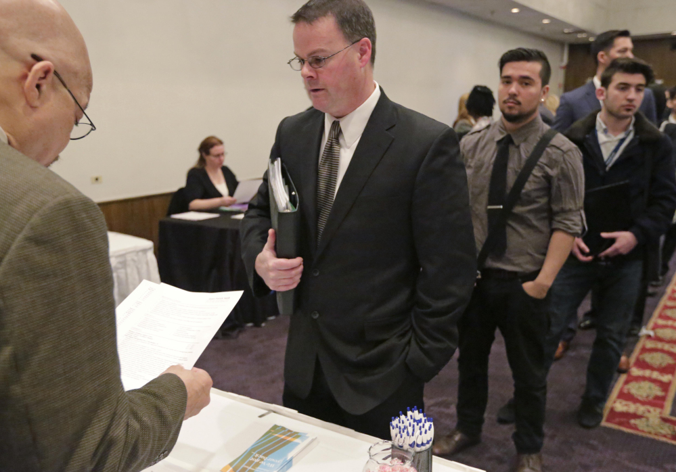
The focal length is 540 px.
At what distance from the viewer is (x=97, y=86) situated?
4250mm

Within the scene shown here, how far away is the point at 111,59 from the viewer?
4.33 meters

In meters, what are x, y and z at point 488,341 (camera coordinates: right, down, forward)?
(0.64, 0.45, 2.28)

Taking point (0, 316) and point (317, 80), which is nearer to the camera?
point (0, 316)

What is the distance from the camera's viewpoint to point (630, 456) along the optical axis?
2.36 m

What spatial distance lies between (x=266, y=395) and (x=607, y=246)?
1.90 meters

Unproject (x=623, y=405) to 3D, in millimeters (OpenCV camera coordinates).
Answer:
(1499, 890, 2818)

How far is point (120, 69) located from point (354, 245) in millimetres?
3846

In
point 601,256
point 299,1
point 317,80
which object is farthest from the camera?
point 299,1

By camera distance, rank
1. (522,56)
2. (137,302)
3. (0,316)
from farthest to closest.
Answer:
(522,56) → (137,302) → (0,316)

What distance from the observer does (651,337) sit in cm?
375

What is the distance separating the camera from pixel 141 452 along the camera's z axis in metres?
0.67

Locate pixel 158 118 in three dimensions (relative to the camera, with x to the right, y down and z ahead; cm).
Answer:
(-161, -105, 479)

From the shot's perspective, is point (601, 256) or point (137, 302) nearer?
point (137, 302)

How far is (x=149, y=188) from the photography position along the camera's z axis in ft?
16.0

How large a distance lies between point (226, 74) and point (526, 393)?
168 inches

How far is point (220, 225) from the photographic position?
370 centimetres

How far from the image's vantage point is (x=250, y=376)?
3207mm

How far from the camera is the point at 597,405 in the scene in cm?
265

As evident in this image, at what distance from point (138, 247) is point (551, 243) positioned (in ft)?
7.95

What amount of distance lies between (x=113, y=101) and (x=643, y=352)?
14.3 ft

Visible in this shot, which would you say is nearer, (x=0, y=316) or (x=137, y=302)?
(x=0, y=316)

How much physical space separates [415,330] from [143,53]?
4101 millimetres
